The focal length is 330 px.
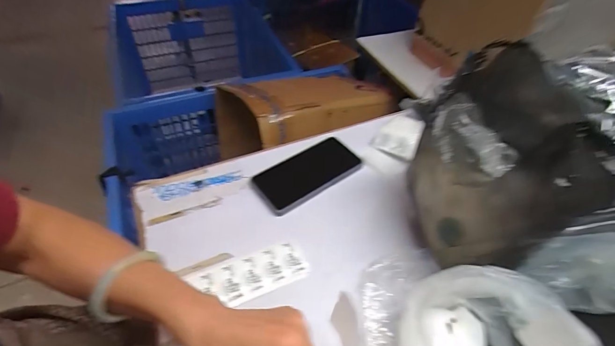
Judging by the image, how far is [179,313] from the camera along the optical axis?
26.4cm

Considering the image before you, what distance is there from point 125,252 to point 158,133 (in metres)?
0.940

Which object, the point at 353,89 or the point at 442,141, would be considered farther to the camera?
the point at 353,89

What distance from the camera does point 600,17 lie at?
0.691 meters

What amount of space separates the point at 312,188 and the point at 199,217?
0.537 ft

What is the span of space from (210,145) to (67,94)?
3.494ft

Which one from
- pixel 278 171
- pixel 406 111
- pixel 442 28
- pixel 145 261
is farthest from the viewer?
pixel 442 28

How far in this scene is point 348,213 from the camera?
461 mm

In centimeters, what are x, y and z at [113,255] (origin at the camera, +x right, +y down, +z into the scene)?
(-17.4, 7.4, 29.4)

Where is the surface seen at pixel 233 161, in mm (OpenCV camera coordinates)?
(-114, -18, 506)

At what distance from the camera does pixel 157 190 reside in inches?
18.17

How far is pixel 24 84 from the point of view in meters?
1.685

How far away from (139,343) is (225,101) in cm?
86.6

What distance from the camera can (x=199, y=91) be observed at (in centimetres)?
106.9

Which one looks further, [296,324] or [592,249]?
[592,249]

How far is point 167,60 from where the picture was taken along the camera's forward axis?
171.5 centimetres

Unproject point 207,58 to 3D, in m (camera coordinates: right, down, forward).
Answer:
(-0.539, -0.617, 1.765)

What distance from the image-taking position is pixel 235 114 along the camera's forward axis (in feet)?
3.810

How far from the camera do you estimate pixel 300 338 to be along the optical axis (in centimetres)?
24.6

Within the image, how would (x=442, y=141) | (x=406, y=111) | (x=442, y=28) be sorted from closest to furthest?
(x=442, y=141) → (x=406, y=111) → (x=442, y=28)

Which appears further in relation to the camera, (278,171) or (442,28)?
(442,28)

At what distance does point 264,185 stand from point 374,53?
25.08 inches

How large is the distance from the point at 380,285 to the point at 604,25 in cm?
80.4
